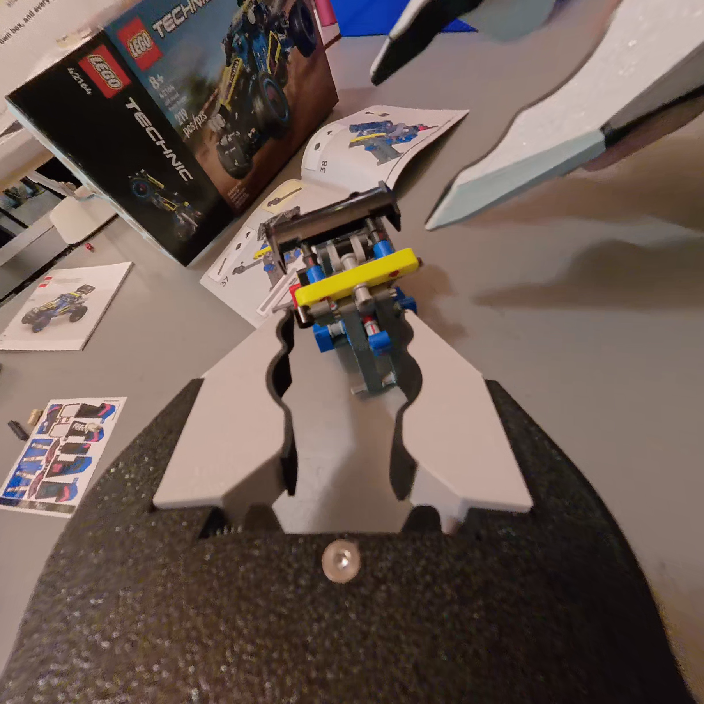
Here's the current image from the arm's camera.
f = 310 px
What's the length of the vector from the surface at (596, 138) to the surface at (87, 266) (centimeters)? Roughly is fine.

45

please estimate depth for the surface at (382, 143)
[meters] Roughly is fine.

0.25

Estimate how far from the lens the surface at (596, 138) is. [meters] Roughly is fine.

0.09

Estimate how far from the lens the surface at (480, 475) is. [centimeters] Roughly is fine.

7

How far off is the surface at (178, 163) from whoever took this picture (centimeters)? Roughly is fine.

24

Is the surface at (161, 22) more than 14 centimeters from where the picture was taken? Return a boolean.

True

